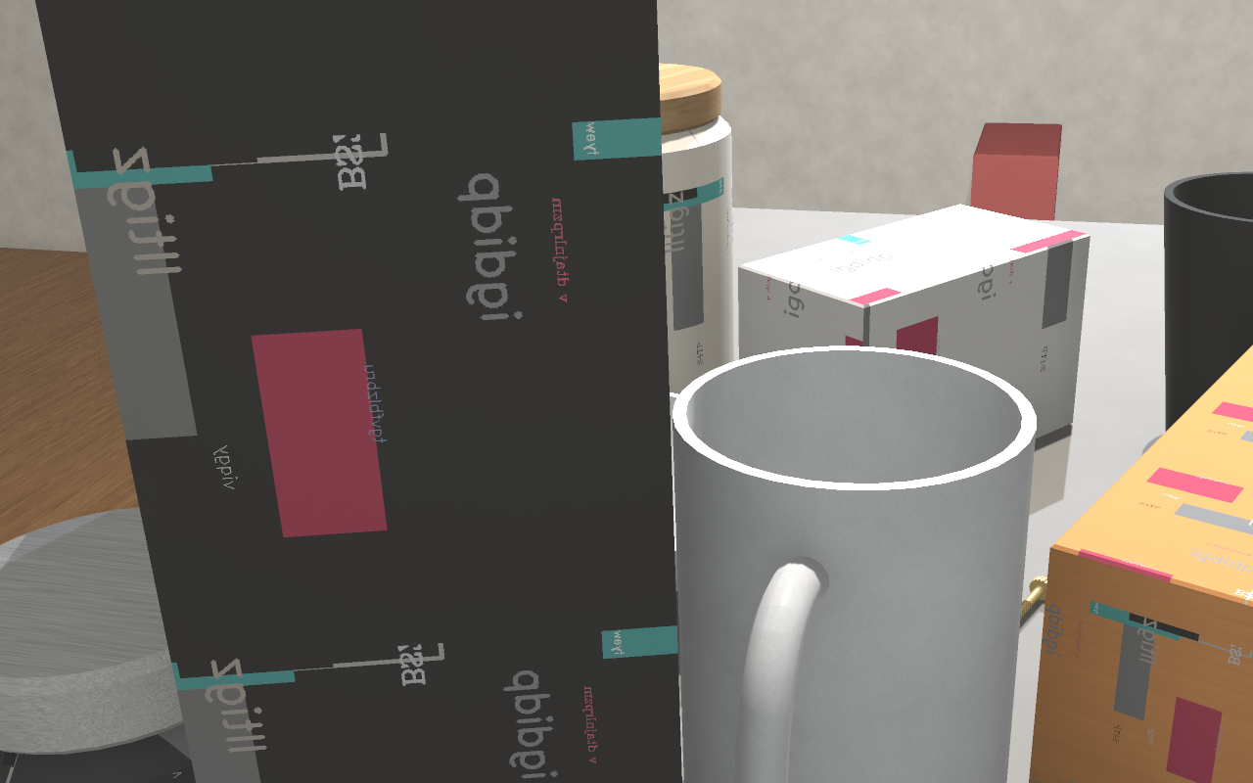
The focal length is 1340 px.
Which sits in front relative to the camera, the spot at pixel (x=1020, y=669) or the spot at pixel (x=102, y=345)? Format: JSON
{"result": "spot at pixel (x=1020, y=669)"}

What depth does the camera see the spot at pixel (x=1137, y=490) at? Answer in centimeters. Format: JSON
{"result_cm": 33.0}

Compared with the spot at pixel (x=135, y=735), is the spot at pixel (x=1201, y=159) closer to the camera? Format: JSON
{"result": false}

